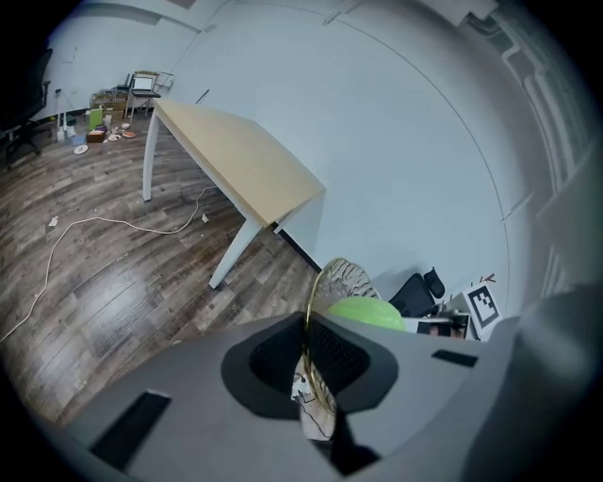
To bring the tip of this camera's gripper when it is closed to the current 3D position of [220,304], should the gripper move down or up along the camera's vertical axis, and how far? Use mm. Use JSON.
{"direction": "down", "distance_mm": 362}

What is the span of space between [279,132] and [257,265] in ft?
4.077

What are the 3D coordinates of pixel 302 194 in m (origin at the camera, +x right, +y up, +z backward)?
(0.003, 0.257, -0.760)

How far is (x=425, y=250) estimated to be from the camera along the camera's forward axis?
112.7 cm

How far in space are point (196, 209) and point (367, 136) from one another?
1549 millimetres

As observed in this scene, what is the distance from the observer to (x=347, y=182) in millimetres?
1147

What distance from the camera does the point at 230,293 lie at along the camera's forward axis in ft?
2.927

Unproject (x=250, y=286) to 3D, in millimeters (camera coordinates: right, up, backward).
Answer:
(-398, -350, -1022)

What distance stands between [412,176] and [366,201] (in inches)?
17.88

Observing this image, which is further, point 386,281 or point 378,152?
point 386,281

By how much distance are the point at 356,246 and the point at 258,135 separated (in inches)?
51.18

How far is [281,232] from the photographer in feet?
5.153

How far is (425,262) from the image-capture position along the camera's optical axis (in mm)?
1162

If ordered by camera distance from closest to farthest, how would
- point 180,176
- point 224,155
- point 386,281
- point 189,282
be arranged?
point 224,155, point 189,282, point 180,176, point 386,281

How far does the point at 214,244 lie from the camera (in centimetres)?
100.3

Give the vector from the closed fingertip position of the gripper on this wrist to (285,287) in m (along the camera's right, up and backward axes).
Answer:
(-0.156, -0.370, -1.137)

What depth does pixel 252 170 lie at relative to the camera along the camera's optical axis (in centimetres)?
54.0

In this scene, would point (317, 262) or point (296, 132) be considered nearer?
point (296, 132)

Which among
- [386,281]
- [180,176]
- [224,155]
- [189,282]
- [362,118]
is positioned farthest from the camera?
[386,281]

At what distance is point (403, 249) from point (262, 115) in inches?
75.14

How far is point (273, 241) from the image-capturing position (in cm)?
147.6

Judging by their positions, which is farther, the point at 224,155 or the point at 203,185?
the point at 203,185

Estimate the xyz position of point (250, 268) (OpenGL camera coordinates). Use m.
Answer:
(-0.424, -0.227, -1.107)

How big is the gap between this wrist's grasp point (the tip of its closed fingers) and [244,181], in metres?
0.483

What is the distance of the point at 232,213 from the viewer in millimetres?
1292

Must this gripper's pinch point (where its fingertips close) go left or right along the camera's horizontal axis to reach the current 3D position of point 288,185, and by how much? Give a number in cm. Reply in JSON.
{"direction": "left", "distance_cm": 7.7}

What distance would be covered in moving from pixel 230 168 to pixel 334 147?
38.30 inches
